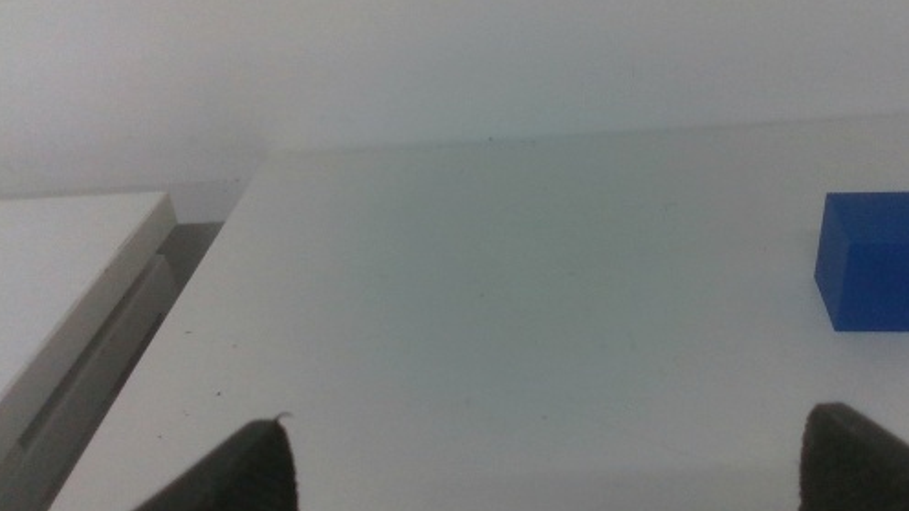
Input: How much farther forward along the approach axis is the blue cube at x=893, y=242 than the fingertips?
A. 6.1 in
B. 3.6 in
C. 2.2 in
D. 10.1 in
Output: D
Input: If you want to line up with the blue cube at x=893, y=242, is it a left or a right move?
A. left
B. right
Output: B
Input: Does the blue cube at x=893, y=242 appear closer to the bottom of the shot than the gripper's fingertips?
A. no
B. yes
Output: A
